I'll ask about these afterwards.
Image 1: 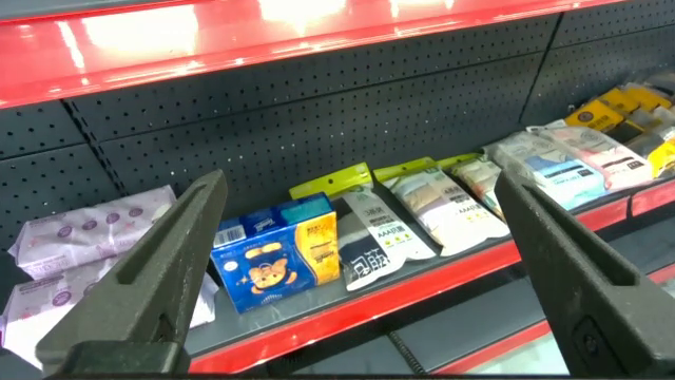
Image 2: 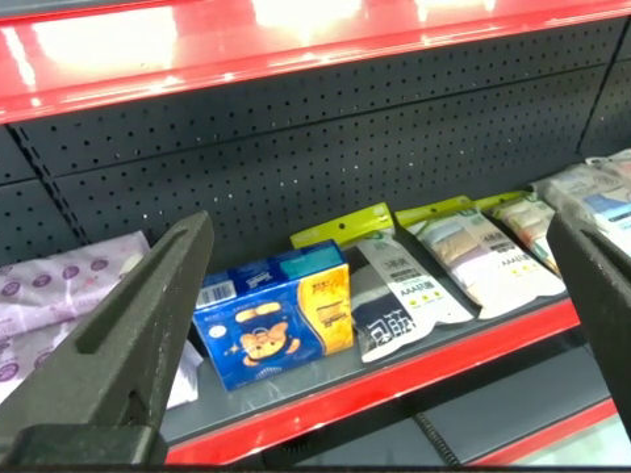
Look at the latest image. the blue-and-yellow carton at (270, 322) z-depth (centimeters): 45.2
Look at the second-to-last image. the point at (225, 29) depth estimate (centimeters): 20.3
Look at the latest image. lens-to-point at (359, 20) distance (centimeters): 22.0
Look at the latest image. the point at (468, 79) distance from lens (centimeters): 60.6
